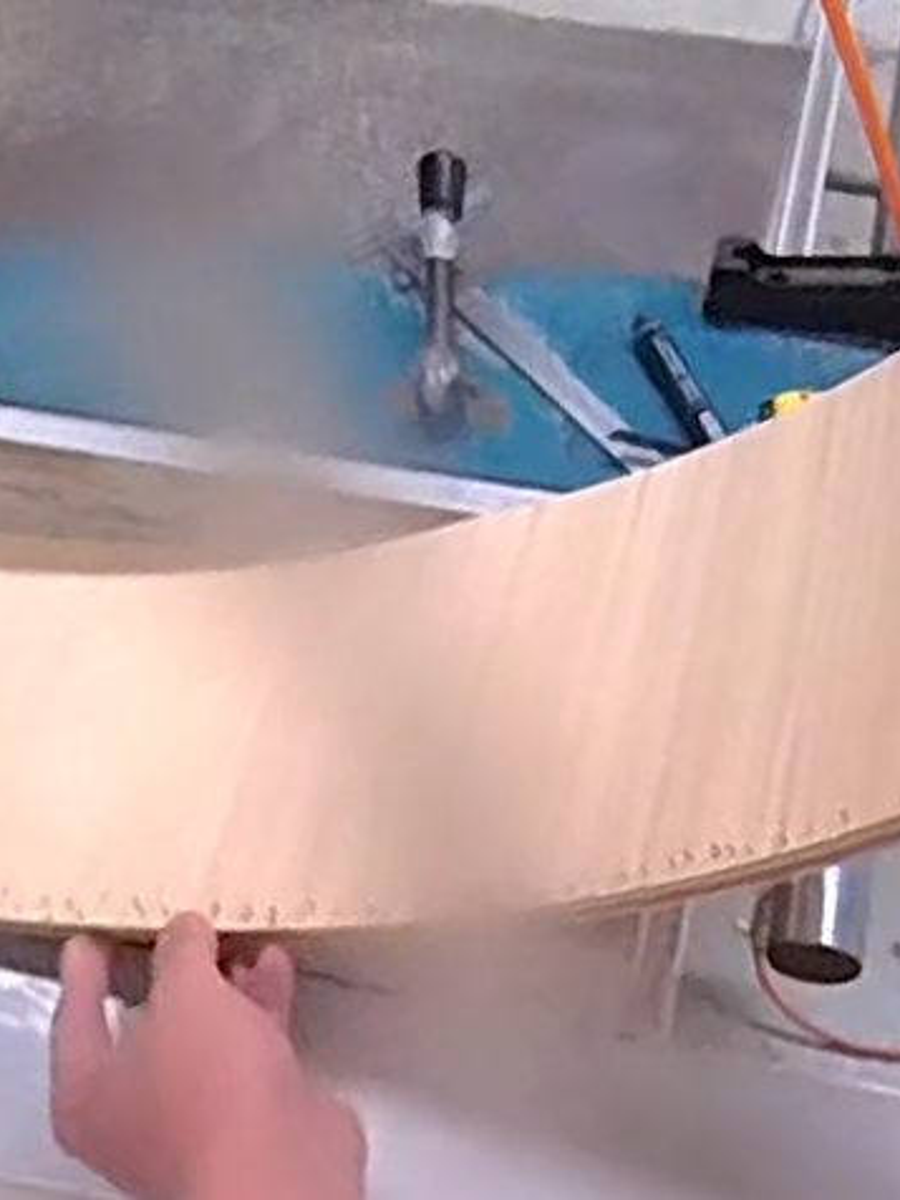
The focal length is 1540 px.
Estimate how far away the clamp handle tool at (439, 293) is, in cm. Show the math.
Edges: (442, 148), (440, 438)
Physical size across the line of sight ≈ 13.7 cm
Size in the image = √((442 - 440)² + (438 - 148)²) = 290 px
Depth = focal length × physical size / size in the image = 1540 × 13.7 / 290 = 72.8 cm
